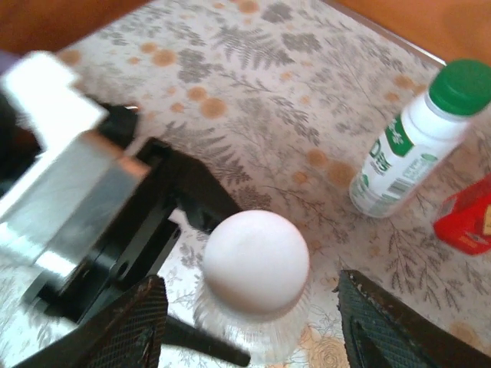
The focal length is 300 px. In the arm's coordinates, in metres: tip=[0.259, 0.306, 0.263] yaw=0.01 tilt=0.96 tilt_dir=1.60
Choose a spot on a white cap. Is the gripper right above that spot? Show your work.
White cap: at (256, 267)
Spot straight below the gripper: (253, 288)
Offset right in the image ≈ 0.002 m
Offset up in the image ≈ 0.007 m
Image right, in the arm's axes = (cos(yaw), sin(yaw)) = (cos(0.01), sin(0.01)) = (1.000, 0.010)
Image up, in the arm's axes = (-sin(yaw), cos(yaw)) = (-0.010, 1.000)
Move = offset right × image right + offset up × image up = 0.002 × (1.000, 0.010) + 0.007 × (-0.010, 1.000) = (0.002, 0.007) m
Goal = tip + move = (0.259, 0.306) + (0.002, 0.007) = (0.261, 0.313) m
Distance to move = √(0.002² + 0.007²) = 0.007 m
Lined up (within 0.02 m)? 0.007 < 0.02, so yes
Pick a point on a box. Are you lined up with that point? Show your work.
Box: at (462, 224)
Spot straight below the gripper: (253, 288)
Offset right in the image ≈ 0.217 m
Offset up in the image ≈ 0.094 m
Image right, in the arm's axes = (cos(yaw), sin(yaw)) = (cos(0.01), sin(0.01)) = (1.000, 0.010)
Image up, in the arm's axes = (-sin(yaw), cos(yaw)) = (-0.010, 1.000)
Move = offset right × image right + offset up × image up = 0.217 × (1.000, 0.010) + 0.094 × (-0.010, 1.000) = (0.216, 0.096) m
Goal = tip + move = (0.259, 0.306) + (0.216, 0.096) = (0.475, 0.402) m
Distance to move = √(0.216² + 0.096²) = 0.236 m
Lined up (within 0.02 m)? 0.236 ≥ 0.02, so no
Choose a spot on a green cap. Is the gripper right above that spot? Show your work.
Green cap: at (461, 87)
Spot straight below the gripper: (253, 288)
Offset right in the image ≈ 0.143 m
Offset up in the image ≈ 0.138 m
Image right, in the arm's axes = (cos(yaw), sin(yaw)) = (cos(0.01), sin(0.01)) = (1.000, 0.010)
Image up, in the arm's axes = (-sin(yaw), cos(yaw)) = (-0.010, 1.000)
Move = offset right × image right + offset up × image up = 0.143 × (1.000, 0.010) + 0.138 × (-0.010, 1.000) = (0.142, 0.139) m
Goal = tip + move = (0.259, 0.306) + (0.142, 0.139) = (0.401, 0.445) m
Distance to move = √(0.142² + 0.139²) = 0.199 m
Lined up (within 0.02 m)? 0.199 ≥ 0.02, so no
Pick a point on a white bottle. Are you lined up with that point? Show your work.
White bottle: at (432, 126)
Spot straight below the gripper: (253, 288)
Offset right in the image ≈ 0.138 m
Offset up in the image ≈ 0.131 m
Image right, in the arm's axes = (cos(yaw), sin(yaw)) = (cos(0.01), sin(0.01)) = (1.000, 0.010)
Image up, in the arm's axes = (-sin(yaw), cos(yaw)) = (-0.010, 1.000)
Move = offset right × image right + offset up × image up = 0.138 × (1.000, 0.010) + 0.131 × (-0.010, 1.000) = (0.137, 0.132) m
Goal = tip + move = (0.259, 0.306) + (0.137, 0.132) = (0.396, 0.438) m
Distance to move = √(0.137² + 0.132²) = 0.190 m
Lined up (within 0.02 m)? 0.190 ≥ 0.02, so no
